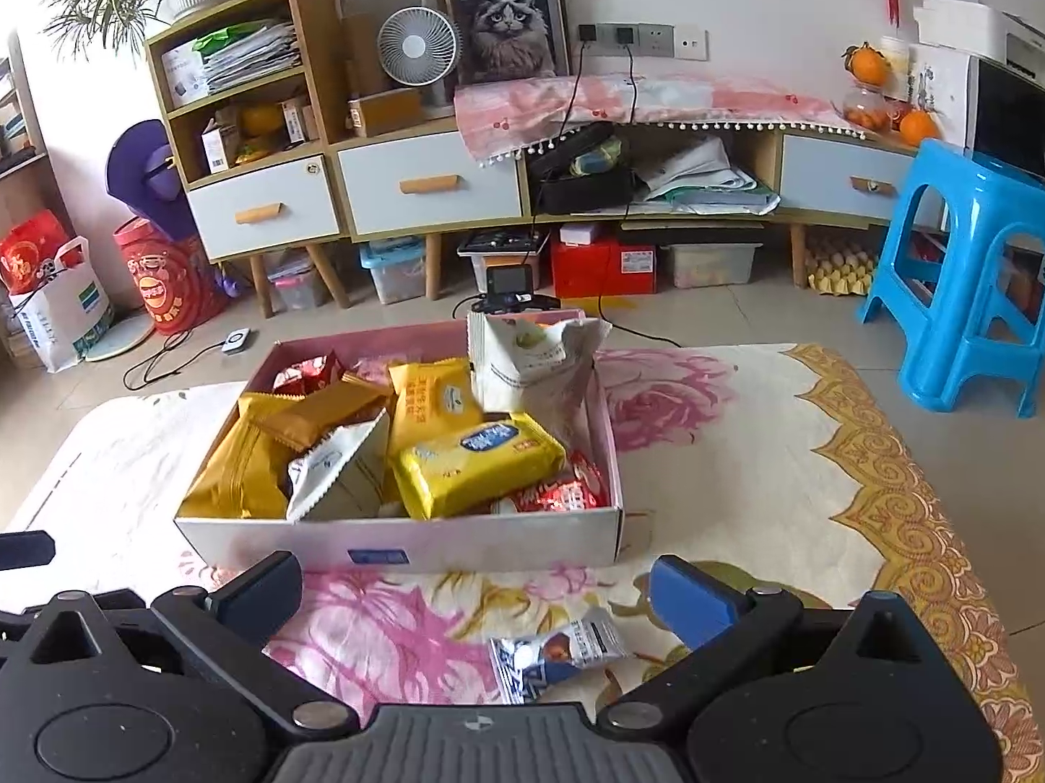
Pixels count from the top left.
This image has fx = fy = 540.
Prompt: How long is the yellow packet seen at <456, 472>, measured along its longest visible side? Answer in a sentence.
Response: Based on the photo, the length of the yellow packet seen at <456, 472> is estimated at 8.6 centimetres.

Prompt: From the blue stool seen at <938, 354>, how far is the yellow packet seen at <456, 472>? Answer in a sentence.
Response: Going straight from the blue stool seen at <938, 354> to the yellow packet seen at <456, 472> covers 95.9 centimetres.

